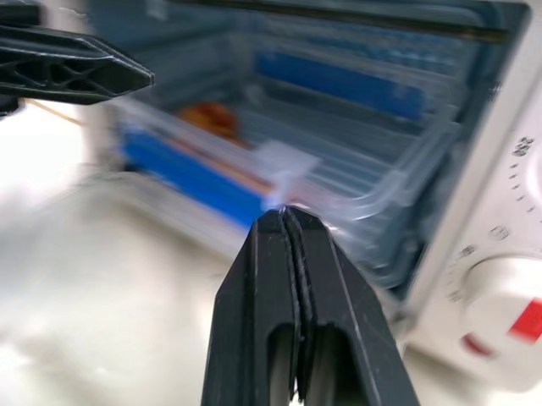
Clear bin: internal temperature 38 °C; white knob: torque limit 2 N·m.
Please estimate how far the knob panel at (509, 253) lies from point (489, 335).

3.5 centimeters

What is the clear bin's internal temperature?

The clear bin's internal temperature is 38 °C.

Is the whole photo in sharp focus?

No, the gripper in front is fairly sharp, but the background is blurry.

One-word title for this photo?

Oven

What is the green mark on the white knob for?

The mark on the white knob is red, not green, and its purpose isn't clear from the photo.

